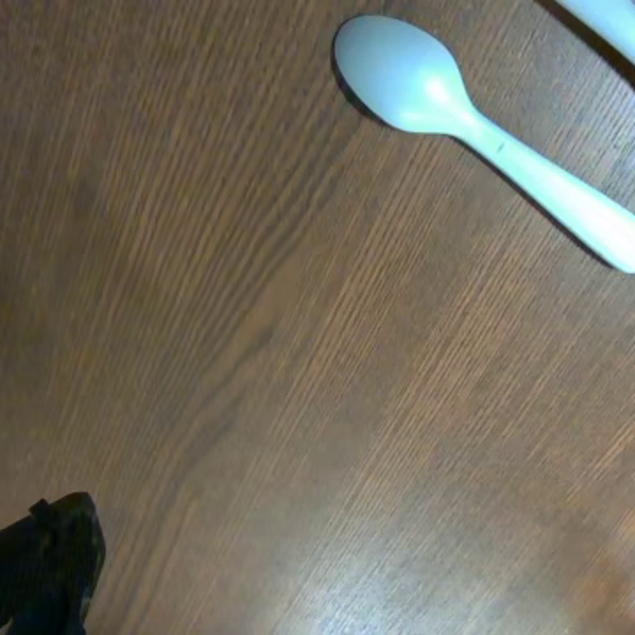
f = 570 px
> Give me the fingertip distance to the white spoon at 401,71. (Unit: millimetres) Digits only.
169
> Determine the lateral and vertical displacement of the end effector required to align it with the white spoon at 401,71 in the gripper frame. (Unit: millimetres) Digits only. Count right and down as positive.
[8, -66]
